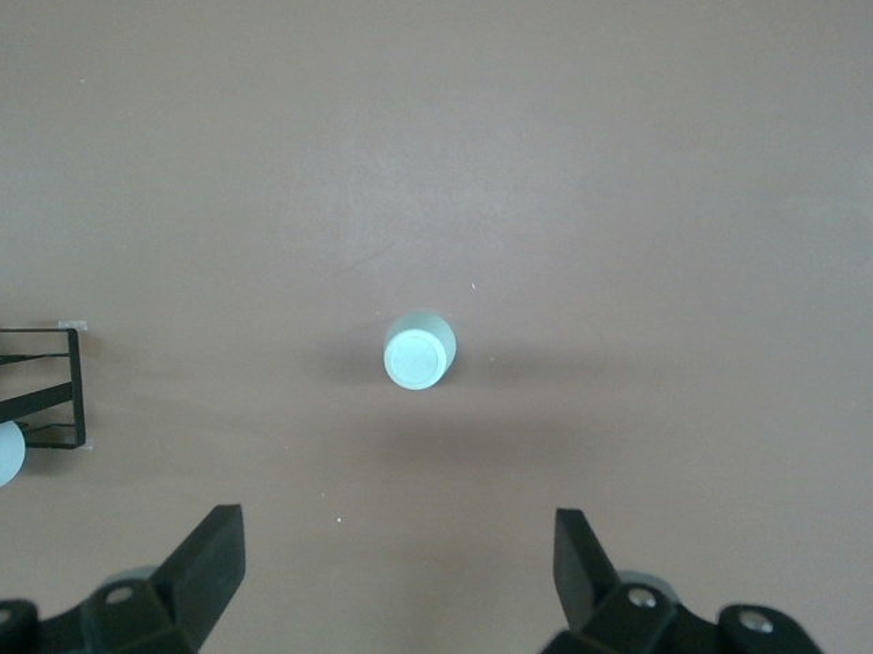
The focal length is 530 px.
Operator: Gripper-frame vertical error to the light blue cup at (419,341)? [centimetres] Tell me briefly.
Robot: A correction of 1.3 cm up.
Operator: What forward distance along the gripper's axis separates the fingertips from the light blue cup at (419,341)? [centimetres] Tell me briefly.
Robot: 31.1 cm along the approach axis.
